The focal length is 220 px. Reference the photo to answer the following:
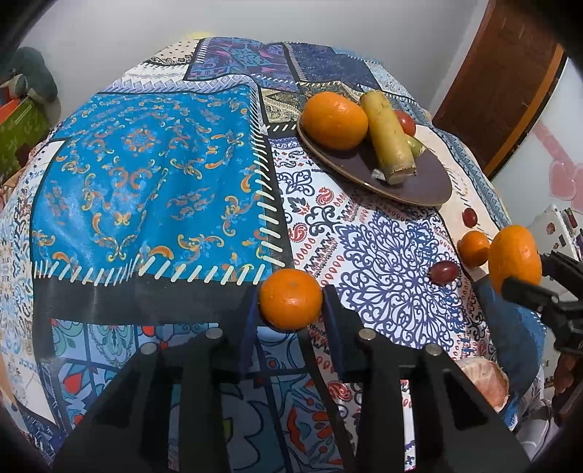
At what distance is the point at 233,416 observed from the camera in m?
0.078

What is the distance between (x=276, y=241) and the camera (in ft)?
0.490

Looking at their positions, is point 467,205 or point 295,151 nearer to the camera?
point 295,151

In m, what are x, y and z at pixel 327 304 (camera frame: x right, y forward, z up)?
(0.017, 0.101, -0.033)

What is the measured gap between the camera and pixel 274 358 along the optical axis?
102 millimetres

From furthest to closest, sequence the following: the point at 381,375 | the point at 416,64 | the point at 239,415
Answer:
the point at 416,64 > the point at 239,415 > the point at 381,375

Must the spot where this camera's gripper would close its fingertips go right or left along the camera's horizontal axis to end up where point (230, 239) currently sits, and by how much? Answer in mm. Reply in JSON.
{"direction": "left", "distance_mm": 41}

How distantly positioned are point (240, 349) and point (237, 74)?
0.342 meters

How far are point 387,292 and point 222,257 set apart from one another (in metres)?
0.113

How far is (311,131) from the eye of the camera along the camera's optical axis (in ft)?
0.642

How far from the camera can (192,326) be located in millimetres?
98

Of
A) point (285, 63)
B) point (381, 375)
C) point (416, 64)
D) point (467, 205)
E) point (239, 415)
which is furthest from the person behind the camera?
point (416, 64)

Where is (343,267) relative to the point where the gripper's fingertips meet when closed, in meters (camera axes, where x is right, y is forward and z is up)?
(0.034, 0.016, 0.013)

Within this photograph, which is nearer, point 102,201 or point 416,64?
point 102,201

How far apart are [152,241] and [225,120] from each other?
160 millimetres

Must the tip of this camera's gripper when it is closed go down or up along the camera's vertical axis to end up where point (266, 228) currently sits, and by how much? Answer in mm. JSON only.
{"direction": "up", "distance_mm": 39}

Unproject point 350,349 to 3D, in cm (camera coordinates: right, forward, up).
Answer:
(2.1, 7.2, -4.2)

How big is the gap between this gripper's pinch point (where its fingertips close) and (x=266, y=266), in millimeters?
24

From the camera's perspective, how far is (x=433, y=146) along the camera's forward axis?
30.4 centimetres

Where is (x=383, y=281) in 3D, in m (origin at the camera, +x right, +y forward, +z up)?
(0.064, 0.147, -0.033)

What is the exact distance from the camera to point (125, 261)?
118 millimetres

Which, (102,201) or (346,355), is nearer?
(346,355)

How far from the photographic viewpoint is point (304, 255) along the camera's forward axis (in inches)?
5.83

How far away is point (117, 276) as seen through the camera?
0.114m

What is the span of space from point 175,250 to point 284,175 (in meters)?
0.103

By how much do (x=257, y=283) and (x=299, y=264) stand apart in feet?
0.099

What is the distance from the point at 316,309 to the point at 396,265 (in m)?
0.085
